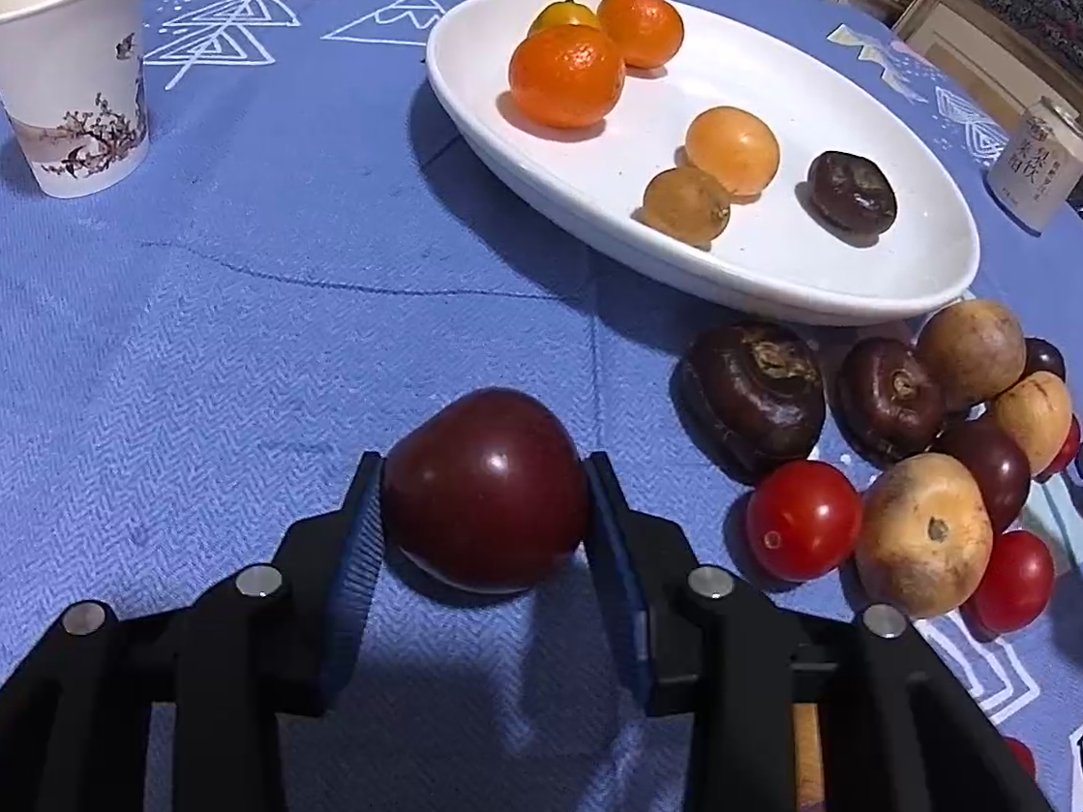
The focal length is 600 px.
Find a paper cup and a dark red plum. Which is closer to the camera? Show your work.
Paper cup: at (66, 74), depth: about 15.1 cm
Dark red plum: at (488, 489), depth: about 9.8 cm
Comparison: 9.8 < 15.1
Closer: dark red plum
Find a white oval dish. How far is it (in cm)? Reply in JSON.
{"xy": [831, 265], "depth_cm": 20.4}
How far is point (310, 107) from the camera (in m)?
0.24
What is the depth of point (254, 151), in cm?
21.6
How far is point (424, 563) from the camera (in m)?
0.11
